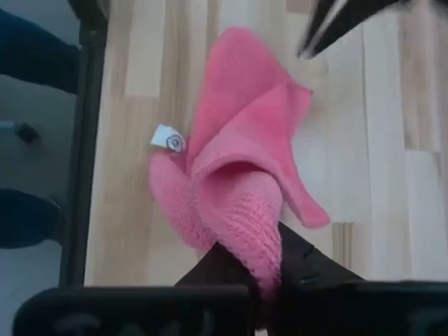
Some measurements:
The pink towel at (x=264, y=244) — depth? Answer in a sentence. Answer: The pink towel at (x=264, y=244) lies at roughly 7.6 cm from the camera.
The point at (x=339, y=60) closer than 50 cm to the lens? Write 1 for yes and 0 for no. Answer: 1
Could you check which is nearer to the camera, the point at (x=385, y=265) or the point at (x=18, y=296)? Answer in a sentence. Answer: In the depth comparison of the point at (x=385, y=265) and the point at (x=18, y=296), the closer one is the point at (x=385, y=265).
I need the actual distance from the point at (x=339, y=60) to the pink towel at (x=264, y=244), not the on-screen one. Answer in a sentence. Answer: As the crow flies, the point at (x=339, y=60) to the pink towel at (x=264, y=244) is 31.4 cm.
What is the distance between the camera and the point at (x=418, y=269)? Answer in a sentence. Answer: The depth of the point at (x=418, y=269) is 31.6 cm.
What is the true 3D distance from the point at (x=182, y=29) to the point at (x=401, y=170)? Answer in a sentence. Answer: Between the point at (x=182, y=29) and the point at (x=401, y=170), the distance is 27.7 cm.
